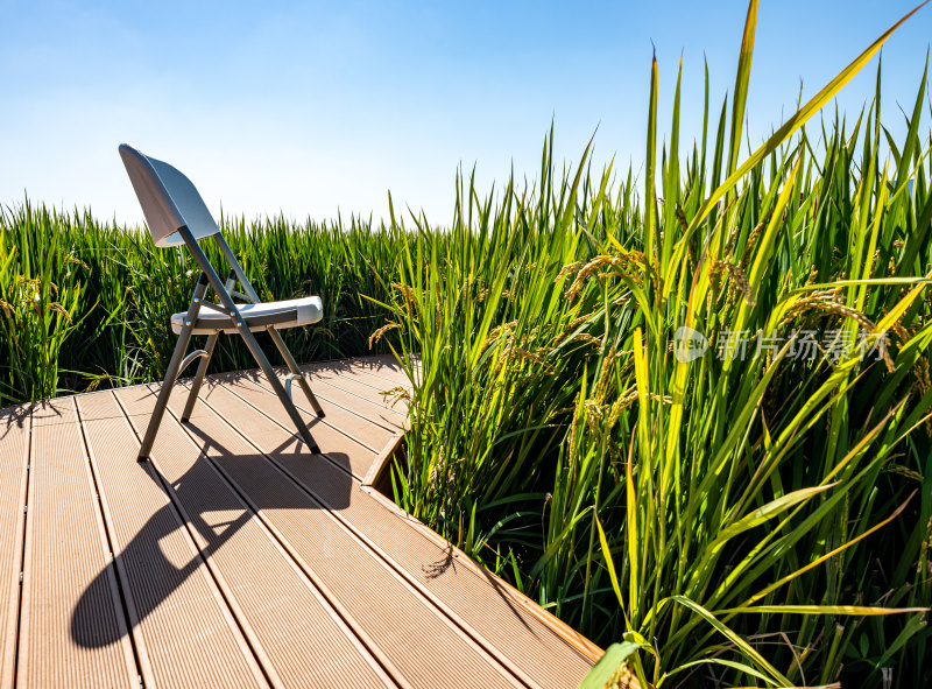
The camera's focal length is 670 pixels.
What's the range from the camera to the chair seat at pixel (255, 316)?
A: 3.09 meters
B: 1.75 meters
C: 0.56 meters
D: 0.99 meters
B
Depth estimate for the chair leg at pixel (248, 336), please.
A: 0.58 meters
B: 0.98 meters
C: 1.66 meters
C
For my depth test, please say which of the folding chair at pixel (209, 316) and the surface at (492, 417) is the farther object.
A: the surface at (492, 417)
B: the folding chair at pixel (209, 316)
B
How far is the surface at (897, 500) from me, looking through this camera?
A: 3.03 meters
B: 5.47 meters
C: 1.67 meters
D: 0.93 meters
D
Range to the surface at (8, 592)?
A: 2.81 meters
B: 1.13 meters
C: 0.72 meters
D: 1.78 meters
B
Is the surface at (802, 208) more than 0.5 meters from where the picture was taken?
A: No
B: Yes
B
